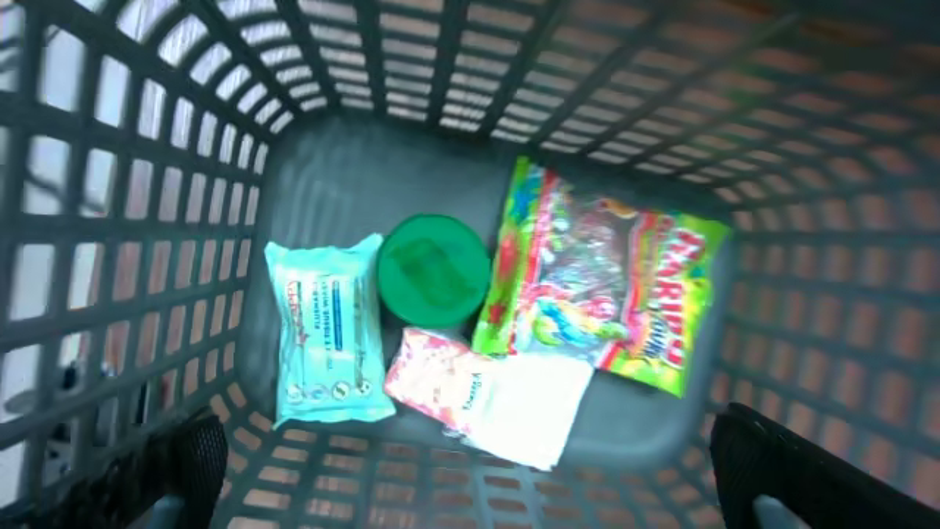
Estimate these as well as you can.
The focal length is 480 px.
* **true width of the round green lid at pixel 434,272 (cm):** 6.5
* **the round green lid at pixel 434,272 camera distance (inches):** 10.9
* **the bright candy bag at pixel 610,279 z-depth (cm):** 33.2
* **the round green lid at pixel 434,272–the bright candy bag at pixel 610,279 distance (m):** 0.130
